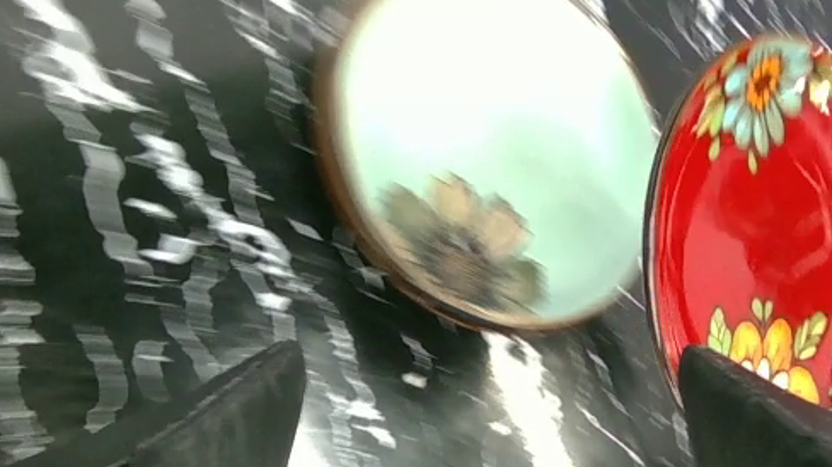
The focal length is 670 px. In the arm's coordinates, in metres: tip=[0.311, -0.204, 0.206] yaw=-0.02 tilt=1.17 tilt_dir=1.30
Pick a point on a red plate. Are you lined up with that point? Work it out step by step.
Red plate: pixel (764, 270)
Spot straight below the gripper: (281, 393)
Offset right in the picture ≈ 0.130 m
Offset up in the picture ≈ 0.044 m
Picture right, in the arm's axes = (cos(yaw), sin(yaw)) = (cos(-0.02), sin(-0.02)) = (1.000, -0.020)
Picture up, in the arm's axes = (-sin(yaw), cos(yaw)) = (0.020, 1.000)
Move = offset right × picture right + offset up × picture up = 0.130 × (1.000, -0.020) + 0.044 × (0.020, 1.000) = (0.131, 0.041) m
Goal = tip + move = (0.311, -0.204) + (0.131, 0.041) = (0.442, -0.163) m
Distance to move = √(0.131² + 0.041²) = 0.137 m
Lined up (within 0.02 m)? 0.137 ≥ 0.02, so no
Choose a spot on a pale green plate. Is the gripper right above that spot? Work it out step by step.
Pale green plate: pixel (491, 120)
Spot straight below the gripper: (281, 393)
Offset right in the picture ≈ 0.090 m
Offset up in the picture ≈ 0.150 m
Picture right, in the arm's axes = (cos(yaw), sin(yaw)) = (cos(-0.02), sin(-0.02)) = (1.000, -0.020)
Picture up, in the arm's axes = (-sin(yaw), cos(yaw)) = (0.020, 1.000)
Move = offset right × picture right + offset up × picture up = 0.090 × (1.000, -0.020) + 0.150 × (0.020, 1.000) = (0.093, 0.148) m
Goal = tip + move = (0.311, -0.204) + (0.093, 0.148) = (0.404, -0.056) m
Distance to move = √(0.093² + 0.148²) = 0.175 m
Lined up (within 0.02 m)? 0.175 ≥ 0.02, so no
